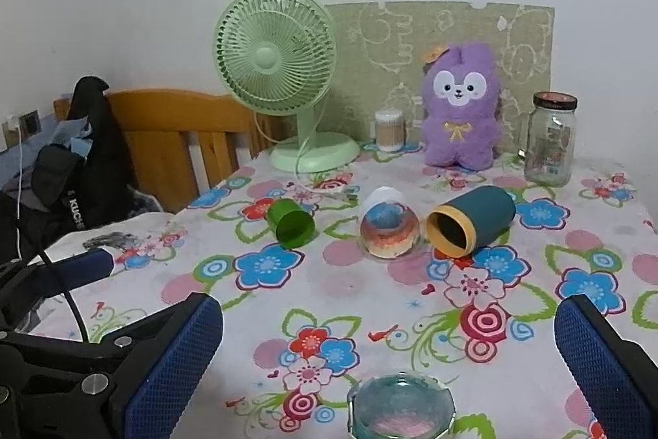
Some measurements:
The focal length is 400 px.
To reach the green fan, the purple plush toy would have to move horizontally in the image, toward the left.
Left/right direction to push the purple plush toy to the green cup: left.
The green fan is the target; the vertical direction the green cup needs to travel in the image is up.
